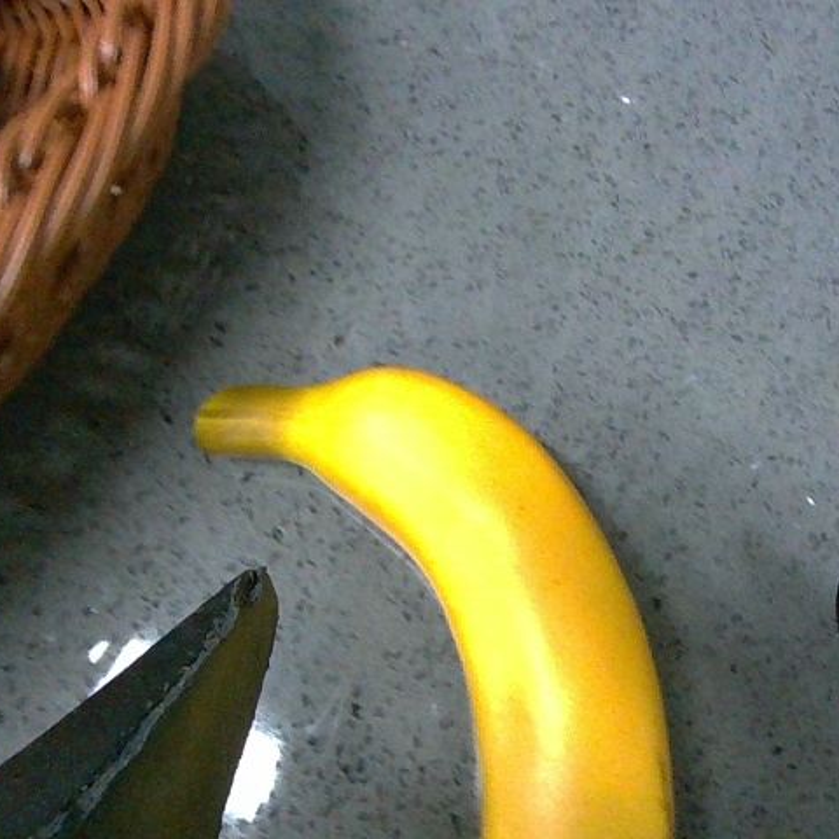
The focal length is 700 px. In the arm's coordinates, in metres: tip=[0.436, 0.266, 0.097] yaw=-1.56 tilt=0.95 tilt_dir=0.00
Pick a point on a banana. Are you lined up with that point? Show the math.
Banana: at (479, 544)
Spot straight below the gripper: (521, 615)
Offset right in the picture ~ -0.007 m
Offset up in the picture ~ 0.013 m
Picture right, in the arm's axes = (cos(yaw), sin(yaw)) = (cos(-1.56), sin(-1.56)) = (0.011, -1.000)
Picture up, in the arm's axes = (-sin(yaw), cos(yaw)) = (1.000, 0.011)
Move = offset right * picture right + offset up * picture up = -0.007 * (0.011, -1.000) + 0.013 * (1.000, 0.011) = (0.013, 0.007) m
Target = tip + move = (0.436, 0.266) + (0.013, 0.007) = (0.449, 0.273) m
Length of the move = sqrt(0.013**2 + 0.007**2) = 0.015 m
Lined up (within 0.02 m)? 0.015 < 0.02, so yes
